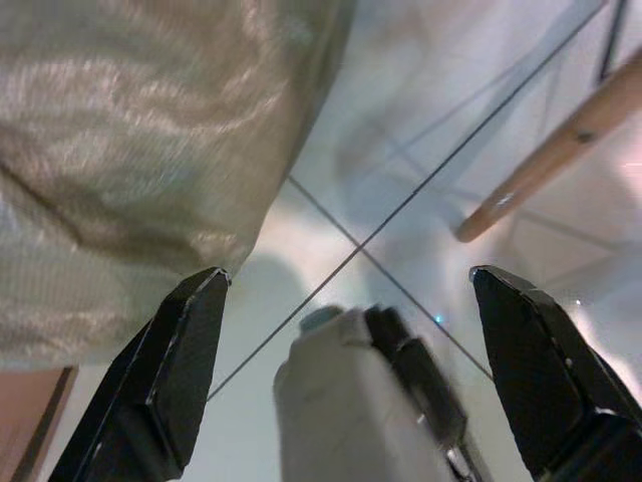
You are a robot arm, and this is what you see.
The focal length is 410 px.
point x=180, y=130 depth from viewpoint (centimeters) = 24
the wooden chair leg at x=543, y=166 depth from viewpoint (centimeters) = 30
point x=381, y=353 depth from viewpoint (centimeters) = 19
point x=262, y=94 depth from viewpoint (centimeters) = 25
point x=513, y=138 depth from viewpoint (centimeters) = 44
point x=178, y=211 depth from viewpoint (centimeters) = 29
